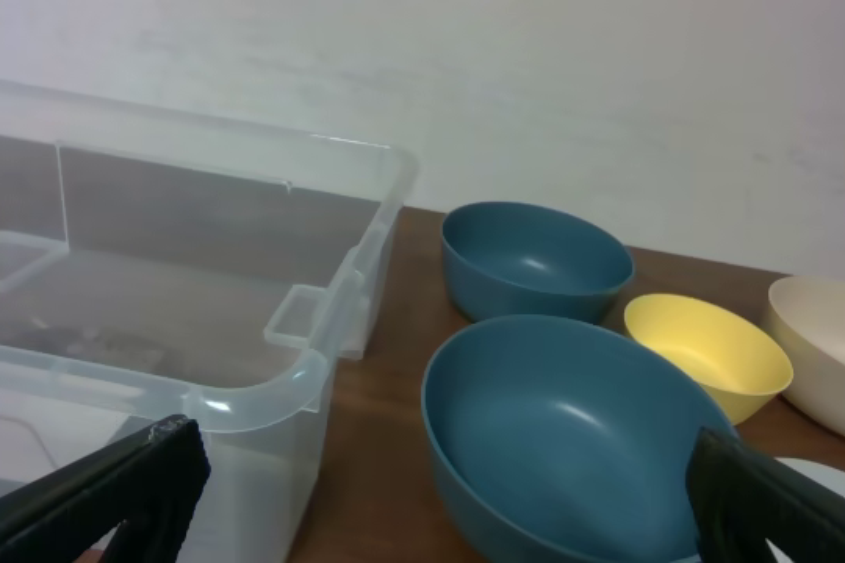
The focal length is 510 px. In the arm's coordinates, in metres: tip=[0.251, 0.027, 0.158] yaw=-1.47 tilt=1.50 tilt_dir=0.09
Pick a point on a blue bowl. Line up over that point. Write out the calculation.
Blue bowl: pixel (578, 430)
Going straight down, the gripper lands: below the image
Offset right in the image ≈ 0.107 m
Offset up in the image ≈ 0.180 m
Image right, in the arm's axes = (cos(yaw), sin(yaw)) = (cos(-1.47), sin(-1.47)) = (0.101, -0.995)
Image up, in the arm's axes = (-sin(yaw), cos(yaw)) = (0.995, 0.101)
Move = offset right × image right + offset up × image up = 0.107 × (0.101, -0.995) + 0.180 × (0.995, 0.101) = (0.190, -0.088) m
Goal = tip + move = (0.251, 0.027) + (0.190, -0.088) = (0.441, -0.061) m
Distance to move = √(0.190² + (-0.088)²) = 0.209 m
Lined up before moving (within 0.02 m)? 0.209 ≥ 0.02, so no
